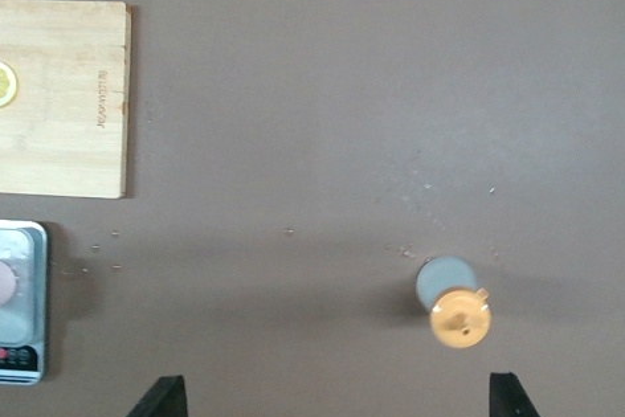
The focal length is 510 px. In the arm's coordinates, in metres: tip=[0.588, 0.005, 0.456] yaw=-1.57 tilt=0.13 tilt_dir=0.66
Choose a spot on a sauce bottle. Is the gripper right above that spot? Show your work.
Sauce bottle: at (449, 302)
Spot straight below the gripper: (391, 236)
Gap right in the picture ≈ 0.058 m
Gap up in the picture ≈ -0.046 m
Picture right, in the arm's axes = (cos(yaw), sin(yaw)) = (cos(-1.57), sin(-1.57)) = (0.001, -1.000)
Picture up, in the arm's axes = (-sin(yaw), cos(yaw)) = (1.000, 0.001)
Move = gap right × picture right + gap up × picture up = 0.058 × (0.001, -1.000) + (-0.046) × (1.000, 0.001) = (-0.046, -0.058) m
New position = tip + move = (0.588, 0.005) + (-0.046, -0.058) = (0.542, -0.053) m
Length of the move = √((-0.046)² + (-0.058)²) = 0.074 m
Lined up (within 0.02 m)? 0.074 ≥ 0.02, so no
